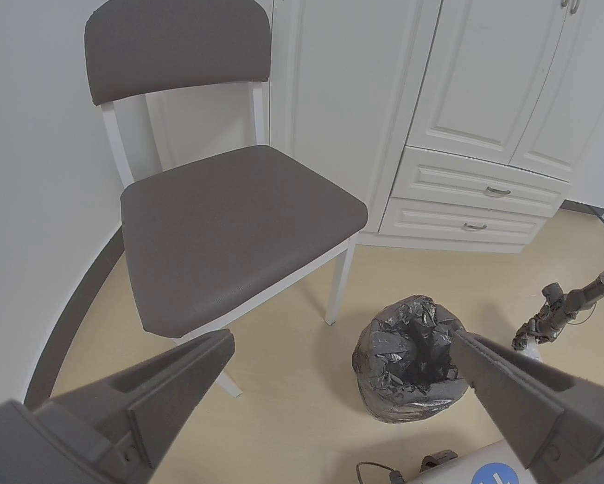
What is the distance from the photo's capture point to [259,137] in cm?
59.2

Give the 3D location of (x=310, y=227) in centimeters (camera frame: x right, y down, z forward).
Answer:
(1.3, -2.3, 37.3)

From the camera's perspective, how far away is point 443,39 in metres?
0.398

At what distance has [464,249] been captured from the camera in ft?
3.006

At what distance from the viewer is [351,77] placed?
513 millimetres

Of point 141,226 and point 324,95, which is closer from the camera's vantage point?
point 141,226

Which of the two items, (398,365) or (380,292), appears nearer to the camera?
(398,365)

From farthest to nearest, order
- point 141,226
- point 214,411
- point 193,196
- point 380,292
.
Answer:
point 380,292, point 214,411, point 193,196, point 141,226

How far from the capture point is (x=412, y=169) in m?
0.671

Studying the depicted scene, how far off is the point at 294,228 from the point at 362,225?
0.119 m

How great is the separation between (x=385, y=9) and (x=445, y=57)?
7.80 inches

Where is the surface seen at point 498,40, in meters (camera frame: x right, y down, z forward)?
(0.494, -0.518, 0.356)

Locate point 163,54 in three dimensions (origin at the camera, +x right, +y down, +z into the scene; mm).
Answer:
(-272, -333, 340)

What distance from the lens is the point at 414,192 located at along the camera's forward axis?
0.730m

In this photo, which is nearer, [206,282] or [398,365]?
[206,282]

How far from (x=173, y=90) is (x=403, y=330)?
0.871 m

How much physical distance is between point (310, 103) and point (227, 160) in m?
0.273

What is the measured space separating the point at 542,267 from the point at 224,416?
146.2 cm

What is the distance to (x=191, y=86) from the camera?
1.398 feet

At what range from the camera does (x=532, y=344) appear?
1.743ft

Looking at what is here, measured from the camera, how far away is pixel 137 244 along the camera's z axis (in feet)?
1.077

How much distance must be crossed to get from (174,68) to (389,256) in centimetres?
90.1

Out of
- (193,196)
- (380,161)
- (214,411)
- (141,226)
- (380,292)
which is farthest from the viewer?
(380,292)
